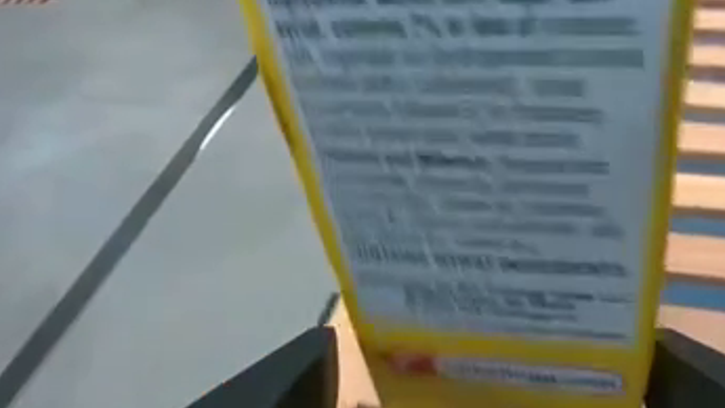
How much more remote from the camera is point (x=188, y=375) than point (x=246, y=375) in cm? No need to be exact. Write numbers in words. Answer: One hundred forty centimetres
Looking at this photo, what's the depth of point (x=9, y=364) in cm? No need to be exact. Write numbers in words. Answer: One hundred sixty-one centimetres
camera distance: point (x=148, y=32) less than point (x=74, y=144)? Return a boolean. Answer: False
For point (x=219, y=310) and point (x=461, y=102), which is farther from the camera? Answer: Point (x=219, y=310)
